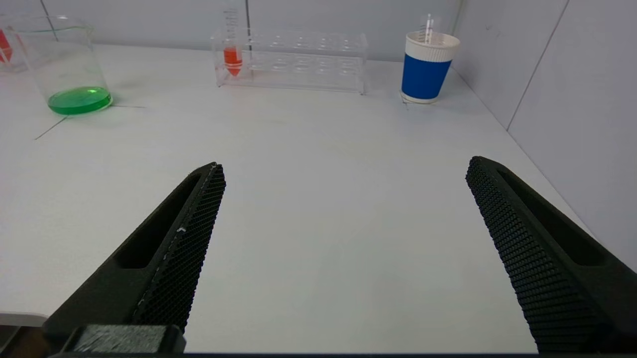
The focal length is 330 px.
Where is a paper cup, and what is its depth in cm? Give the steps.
Position in the image: (428, 56)
Endpoints: (426, 103), (432, 43)
Span in pixels = sqrt((432 - 426)^2 + (103 - 43)^2) = 60 px
True span ≈ 8.8 cm
Depth = focal length * true span / span in pixels = 330 * 8.8 / 60 = 48.4 cm
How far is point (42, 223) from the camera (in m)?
0.28
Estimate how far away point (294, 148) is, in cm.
38.6
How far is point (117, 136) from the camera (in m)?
0.39
